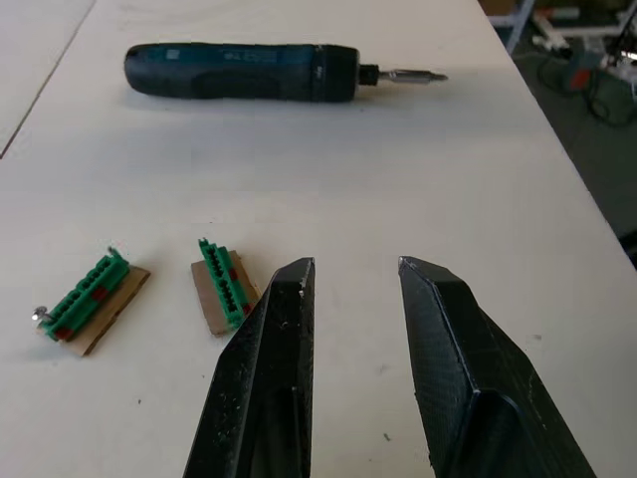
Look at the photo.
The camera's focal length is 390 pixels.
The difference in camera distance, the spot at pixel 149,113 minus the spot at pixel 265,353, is 0.23 metres.
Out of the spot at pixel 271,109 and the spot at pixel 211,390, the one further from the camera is the spot at pixel 271,109.
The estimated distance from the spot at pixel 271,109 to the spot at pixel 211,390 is 0.26 metres.
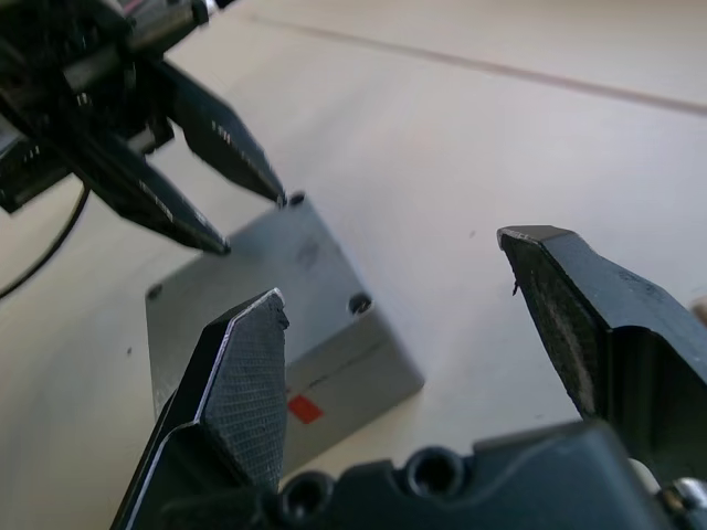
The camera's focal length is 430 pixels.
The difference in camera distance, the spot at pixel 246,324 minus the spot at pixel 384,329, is -0.04 metres.
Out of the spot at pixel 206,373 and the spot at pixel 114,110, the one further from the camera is the spot at pixel 114,110.
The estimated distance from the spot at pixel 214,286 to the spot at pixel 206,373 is 0.09 metres.
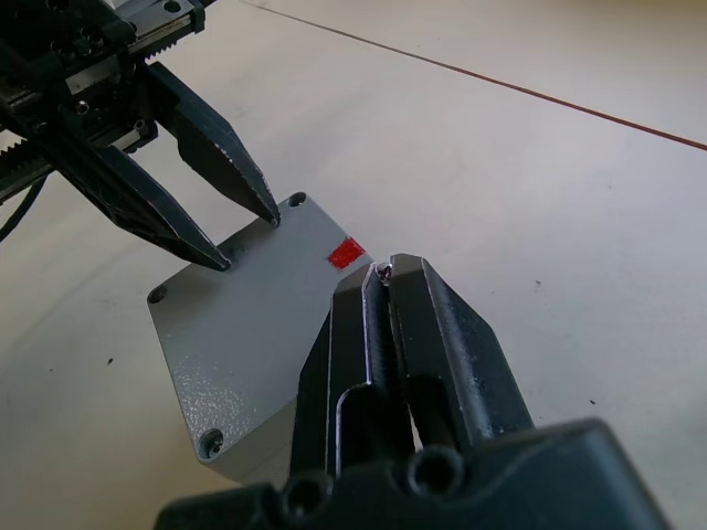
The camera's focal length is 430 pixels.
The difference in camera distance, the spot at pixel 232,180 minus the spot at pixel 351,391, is 0.09 metres.
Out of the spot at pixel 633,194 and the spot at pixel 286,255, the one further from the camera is the spot at pixel 633,194.
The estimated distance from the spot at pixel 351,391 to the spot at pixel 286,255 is 0.08 metres.
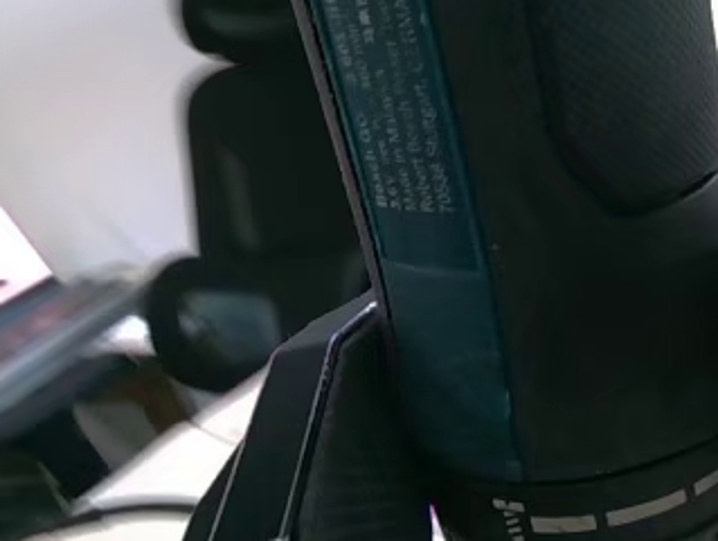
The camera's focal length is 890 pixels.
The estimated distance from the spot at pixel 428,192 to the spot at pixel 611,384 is 0.02 metres.
